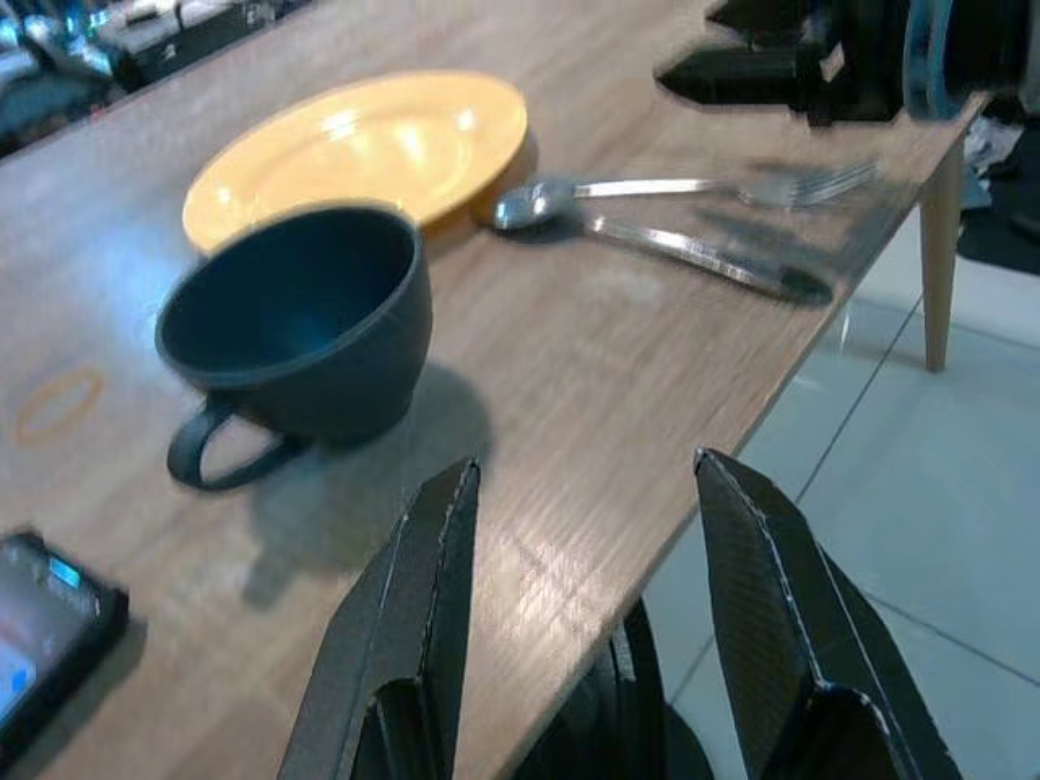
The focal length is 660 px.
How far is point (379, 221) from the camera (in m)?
0.245
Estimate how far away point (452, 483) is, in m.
0.095
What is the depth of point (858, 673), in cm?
6.4
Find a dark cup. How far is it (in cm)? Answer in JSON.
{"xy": [301, 329], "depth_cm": 26.5}
